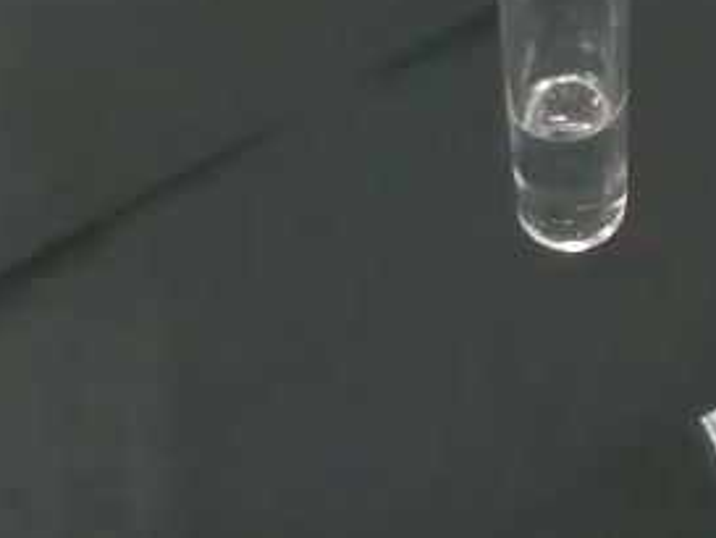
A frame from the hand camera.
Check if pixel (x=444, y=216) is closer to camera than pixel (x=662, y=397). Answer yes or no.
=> No.
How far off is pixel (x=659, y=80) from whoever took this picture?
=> Maybe 48.8 cm.
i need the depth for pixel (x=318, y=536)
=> About 46.4 cm from the camera.
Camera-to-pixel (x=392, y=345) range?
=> 48.6 cm, roughly.
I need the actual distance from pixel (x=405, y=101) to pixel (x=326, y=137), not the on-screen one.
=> Looks like 3.0 cm.
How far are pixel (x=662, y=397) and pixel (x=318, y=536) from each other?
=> 10.7 cm
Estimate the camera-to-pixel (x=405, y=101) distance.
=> Estimated at 53.3 cm.
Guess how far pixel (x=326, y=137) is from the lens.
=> 54.1 cm, roughly.
